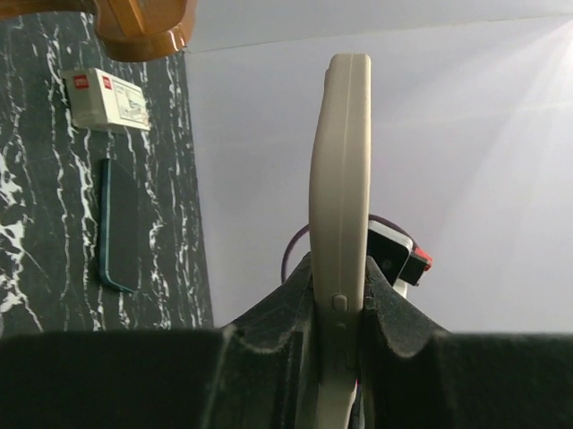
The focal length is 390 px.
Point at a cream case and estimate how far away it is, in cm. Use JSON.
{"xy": [340, 171], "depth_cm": 8.1}
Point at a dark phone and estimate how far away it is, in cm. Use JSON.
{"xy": [118, 224], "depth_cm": 42.6}
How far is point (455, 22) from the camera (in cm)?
91.2
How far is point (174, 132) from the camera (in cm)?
68.7
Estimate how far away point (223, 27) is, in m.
0.816
